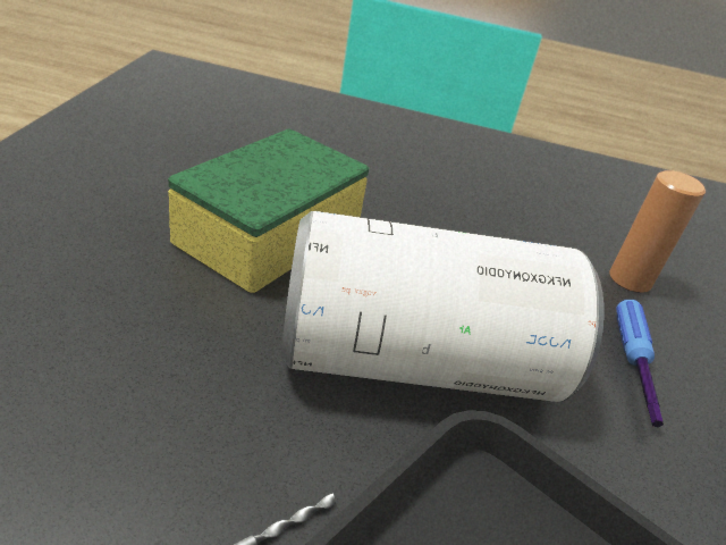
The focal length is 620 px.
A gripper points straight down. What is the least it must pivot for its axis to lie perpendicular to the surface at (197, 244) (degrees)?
roughly 90°
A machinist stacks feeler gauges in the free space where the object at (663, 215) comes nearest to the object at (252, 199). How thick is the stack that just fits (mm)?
roughly 150mm
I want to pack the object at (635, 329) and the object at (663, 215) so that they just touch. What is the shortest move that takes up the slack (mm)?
roughly 24mm
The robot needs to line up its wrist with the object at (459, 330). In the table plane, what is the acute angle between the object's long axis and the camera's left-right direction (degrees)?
roughly 1°
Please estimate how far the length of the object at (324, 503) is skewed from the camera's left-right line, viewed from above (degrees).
roughly 35°
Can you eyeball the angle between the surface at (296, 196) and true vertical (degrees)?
roughly 90°
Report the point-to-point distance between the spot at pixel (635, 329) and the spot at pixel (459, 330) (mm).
roughly 124mm
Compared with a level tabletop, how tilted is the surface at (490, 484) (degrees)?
roughly 0°
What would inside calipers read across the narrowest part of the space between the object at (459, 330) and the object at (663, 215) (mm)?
roughly 81mm
